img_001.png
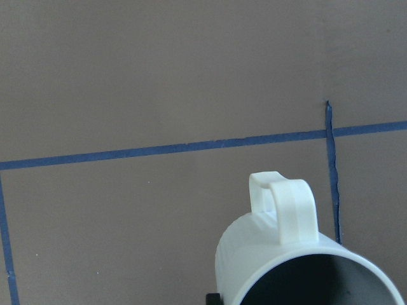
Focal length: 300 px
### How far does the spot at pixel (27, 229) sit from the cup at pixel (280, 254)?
0.342 m.

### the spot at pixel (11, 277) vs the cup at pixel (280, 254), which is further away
The spot at pixel (11, 277).

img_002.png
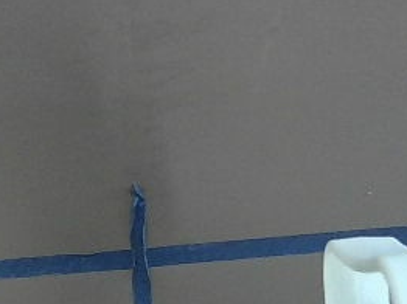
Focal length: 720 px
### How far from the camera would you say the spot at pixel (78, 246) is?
0.368 m.

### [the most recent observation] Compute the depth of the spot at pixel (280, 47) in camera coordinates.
0.372 m.

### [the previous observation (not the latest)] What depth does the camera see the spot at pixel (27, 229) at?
0.365 m.

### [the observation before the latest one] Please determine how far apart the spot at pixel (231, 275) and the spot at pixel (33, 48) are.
0.349 m.

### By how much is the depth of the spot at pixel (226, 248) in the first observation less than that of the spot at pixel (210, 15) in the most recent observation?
0.188 m.

